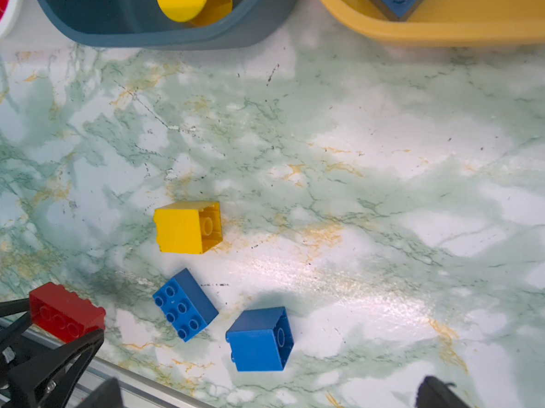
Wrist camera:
Input: Is the yellow brick located at (189,221) neither left of the centre nor in the exact middle of the photo?
Output: No.
Input: Which side of the image, right or left, is nearer to the yellow brick located at (189,221)?
Output: Left.
